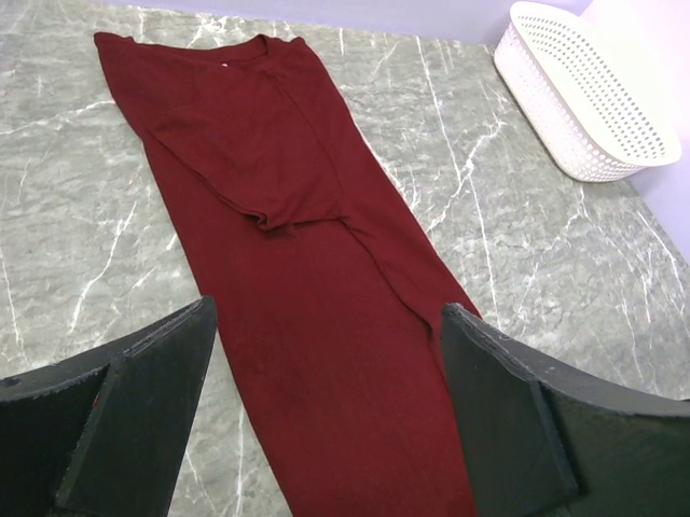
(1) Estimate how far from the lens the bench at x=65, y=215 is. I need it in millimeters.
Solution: 366 mm
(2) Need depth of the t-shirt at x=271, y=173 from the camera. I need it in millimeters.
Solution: 457 mm
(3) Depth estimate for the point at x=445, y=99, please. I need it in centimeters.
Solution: 65.9 cm
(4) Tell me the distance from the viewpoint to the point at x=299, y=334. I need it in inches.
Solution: 15.4 in
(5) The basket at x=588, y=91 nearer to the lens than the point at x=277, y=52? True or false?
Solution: False
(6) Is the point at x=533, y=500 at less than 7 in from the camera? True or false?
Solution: True
